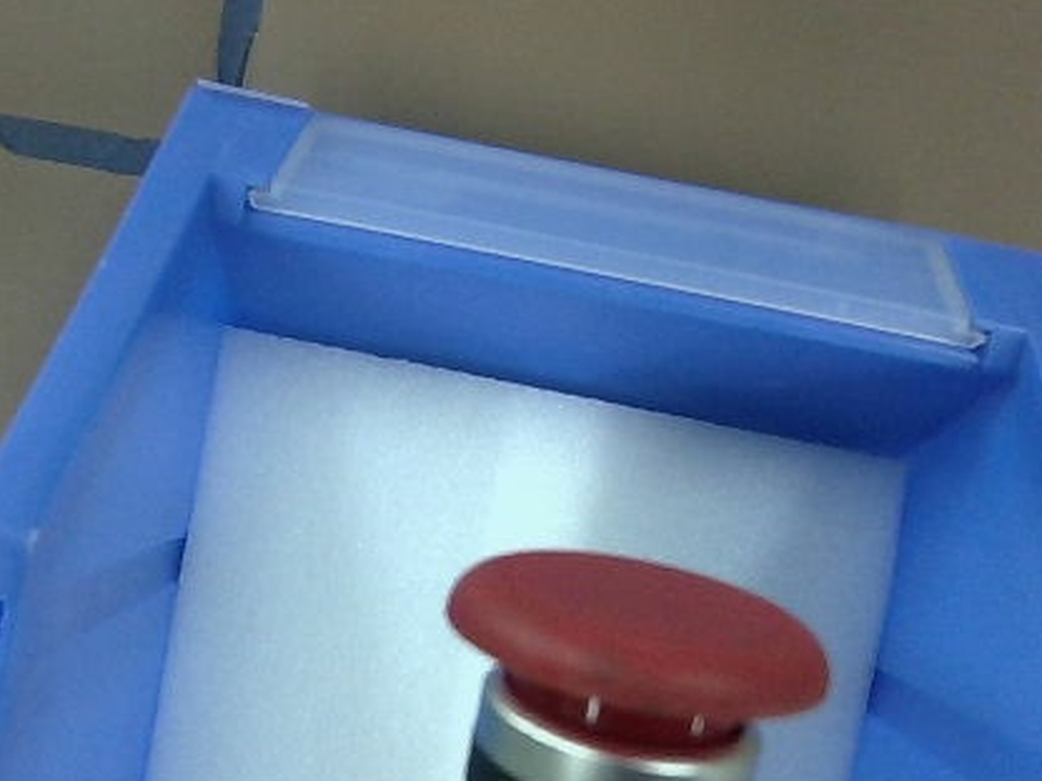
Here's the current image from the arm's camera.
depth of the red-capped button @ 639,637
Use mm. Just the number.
124

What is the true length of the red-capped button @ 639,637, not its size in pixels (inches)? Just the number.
1.7

